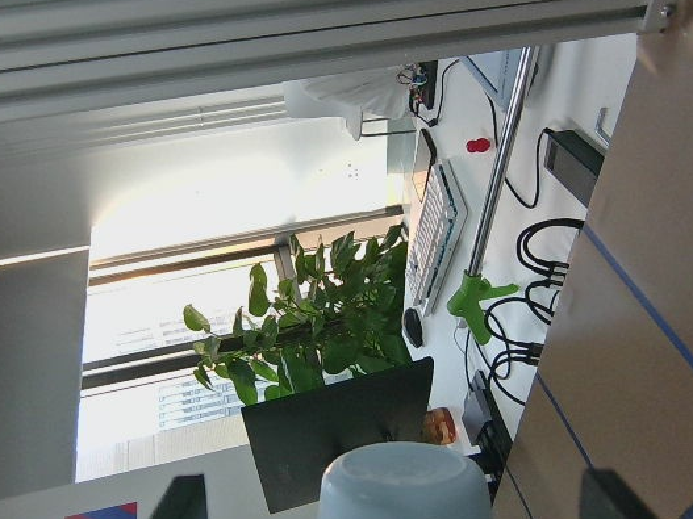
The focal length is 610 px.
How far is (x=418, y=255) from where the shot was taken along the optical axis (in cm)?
134.8

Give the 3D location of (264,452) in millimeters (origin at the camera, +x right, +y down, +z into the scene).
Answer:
(-139, 329, 1039)

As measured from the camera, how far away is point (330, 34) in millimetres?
369

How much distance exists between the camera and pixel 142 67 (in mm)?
355

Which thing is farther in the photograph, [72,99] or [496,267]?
[496,267]

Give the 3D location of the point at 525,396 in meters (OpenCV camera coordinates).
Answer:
(0.278, 0.213, 0.952)

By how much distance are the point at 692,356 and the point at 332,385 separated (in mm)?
563

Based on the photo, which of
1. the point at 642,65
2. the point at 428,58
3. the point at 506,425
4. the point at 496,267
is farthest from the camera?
the point at 506,425

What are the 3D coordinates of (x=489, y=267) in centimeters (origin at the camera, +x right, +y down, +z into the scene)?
(24.0, 1.3, 102.6)

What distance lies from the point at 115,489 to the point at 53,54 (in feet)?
8.612

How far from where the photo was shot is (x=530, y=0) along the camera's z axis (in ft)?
1.267

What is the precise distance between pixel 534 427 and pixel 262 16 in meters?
0.635

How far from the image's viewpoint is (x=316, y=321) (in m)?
3.069

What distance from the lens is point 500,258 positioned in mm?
976

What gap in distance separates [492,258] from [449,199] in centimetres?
14.9

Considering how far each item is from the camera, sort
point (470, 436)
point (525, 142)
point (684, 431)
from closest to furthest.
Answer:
point (684, 431)
point (525, 142)
point (470, 436)

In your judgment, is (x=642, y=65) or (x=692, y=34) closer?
(x=692, y=34)

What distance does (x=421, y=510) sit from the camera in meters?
0.193

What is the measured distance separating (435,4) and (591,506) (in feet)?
1.034

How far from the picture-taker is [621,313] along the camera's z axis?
1.823ft

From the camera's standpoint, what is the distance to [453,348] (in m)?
1.310

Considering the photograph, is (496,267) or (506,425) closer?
(496,267)

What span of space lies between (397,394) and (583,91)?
0.561m
